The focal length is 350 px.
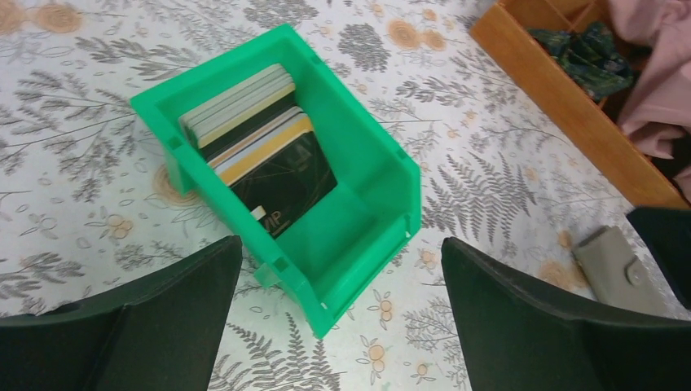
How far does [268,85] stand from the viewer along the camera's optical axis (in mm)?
251

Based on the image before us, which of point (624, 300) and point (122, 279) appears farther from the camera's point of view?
point (624, 300)

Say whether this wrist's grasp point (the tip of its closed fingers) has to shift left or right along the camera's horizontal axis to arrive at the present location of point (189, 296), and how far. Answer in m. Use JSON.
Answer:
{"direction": "left", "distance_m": 0.043}

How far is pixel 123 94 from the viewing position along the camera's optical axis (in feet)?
0.874

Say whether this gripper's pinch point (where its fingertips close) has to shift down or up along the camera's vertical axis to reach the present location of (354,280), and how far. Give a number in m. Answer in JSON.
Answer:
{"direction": "down", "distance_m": 0.038}

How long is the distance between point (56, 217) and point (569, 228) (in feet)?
1.548

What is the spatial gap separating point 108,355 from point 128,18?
315 millimetres

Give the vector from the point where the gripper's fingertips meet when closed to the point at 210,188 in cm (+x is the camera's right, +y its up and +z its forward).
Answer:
(-7.3, 2.5, 4.3)

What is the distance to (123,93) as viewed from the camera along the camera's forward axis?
0.267 metres

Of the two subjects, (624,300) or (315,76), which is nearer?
(315,76)

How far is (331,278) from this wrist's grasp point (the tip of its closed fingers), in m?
0.104

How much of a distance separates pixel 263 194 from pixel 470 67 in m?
0.306

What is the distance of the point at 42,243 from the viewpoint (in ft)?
0.723

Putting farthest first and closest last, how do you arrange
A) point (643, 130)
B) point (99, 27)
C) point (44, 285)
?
1. point (643, 130)
2. point (99, 27)
3. point (44, 285)

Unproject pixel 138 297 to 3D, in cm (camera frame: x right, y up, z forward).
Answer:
(-4.9, -2.3, 8.2)

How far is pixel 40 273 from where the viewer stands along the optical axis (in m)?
0.216

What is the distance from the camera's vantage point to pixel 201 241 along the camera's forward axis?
10.01 inches

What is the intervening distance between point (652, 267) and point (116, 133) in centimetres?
58.2

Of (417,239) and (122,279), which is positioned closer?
(122,279)

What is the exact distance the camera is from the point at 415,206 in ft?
0.863

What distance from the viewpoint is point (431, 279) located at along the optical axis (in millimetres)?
311

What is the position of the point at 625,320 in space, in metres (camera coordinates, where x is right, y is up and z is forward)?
(0.051, -0.022, 0.064)

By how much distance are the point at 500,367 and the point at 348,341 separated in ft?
0.620

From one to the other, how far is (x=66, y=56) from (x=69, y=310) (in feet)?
0.898

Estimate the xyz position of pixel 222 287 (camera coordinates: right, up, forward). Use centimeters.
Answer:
(-4.5, -3.2, 12.7)

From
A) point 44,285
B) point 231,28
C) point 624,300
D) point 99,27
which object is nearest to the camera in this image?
point 44,285

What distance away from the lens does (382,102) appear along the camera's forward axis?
13.92 inches
